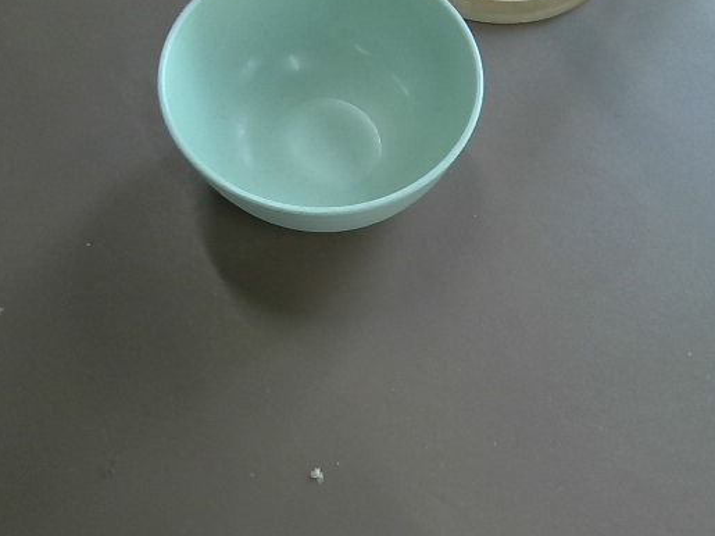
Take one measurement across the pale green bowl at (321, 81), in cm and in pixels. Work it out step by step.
Real span ~ 13.0 cm
Opposite edges: (160, 95), (482, 95)
Span in pixels = 482 - 160 = 322 px
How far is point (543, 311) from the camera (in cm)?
29.3
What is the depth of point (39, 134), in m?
0.314
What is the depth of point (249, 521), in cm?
25.6
